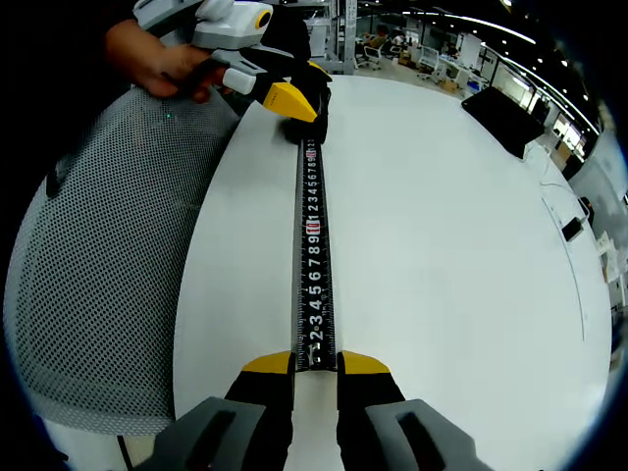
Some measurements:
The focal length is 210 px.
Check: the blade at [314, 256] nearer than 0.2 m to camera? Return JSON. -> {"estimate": true}
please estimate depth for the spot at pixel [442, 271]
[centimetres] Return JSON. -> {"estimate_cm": 15.7}
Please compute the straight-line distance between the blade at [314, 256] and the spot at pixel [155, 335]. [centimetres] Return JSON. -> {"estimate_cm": 16.0}
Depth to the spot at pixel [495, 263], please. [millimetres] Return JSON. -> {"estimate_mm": 159}
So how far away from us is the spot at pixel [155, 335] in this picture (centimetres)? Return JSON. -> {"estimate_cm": 13.3}
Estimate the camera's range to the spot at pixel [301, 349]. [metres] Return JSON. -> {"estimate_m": 0.116}
